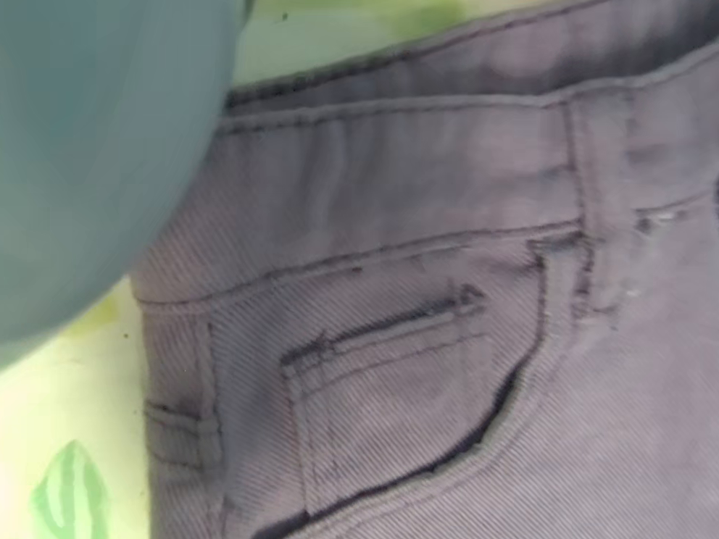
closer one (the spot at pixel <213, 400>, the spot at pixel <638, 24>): The spot at pixel <213, 400>.
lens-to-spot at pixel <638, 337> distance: 15.6 centimeters.
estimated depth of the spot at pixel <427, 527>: 13.2 centimeters.
